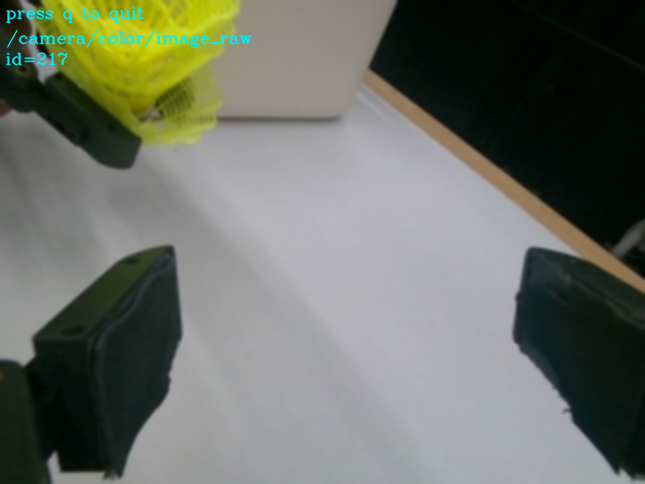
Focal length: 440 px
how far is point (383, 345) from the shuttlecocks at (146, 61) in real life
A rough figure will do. Around 184 mm.
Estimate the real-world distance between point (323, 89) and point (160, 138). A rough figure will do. Around 238 mm.
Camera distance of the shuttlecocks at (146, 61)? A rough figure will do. Around 148 mm.
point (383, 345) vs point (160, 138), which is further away Point (383, 345).
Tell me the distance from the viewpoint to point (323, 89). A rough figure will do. Around 394 mm.
